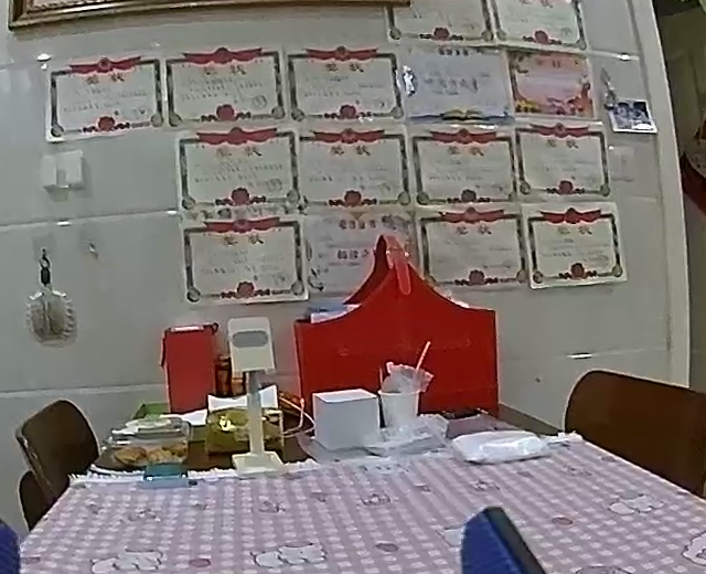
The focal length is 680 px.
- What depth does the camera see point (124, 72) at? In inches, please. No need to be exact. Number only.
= 58
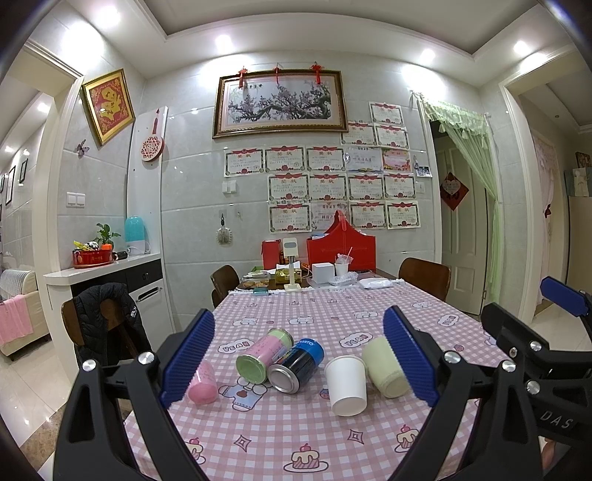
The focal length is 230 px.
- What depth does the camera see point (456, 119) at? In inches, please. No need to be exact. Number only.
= 57
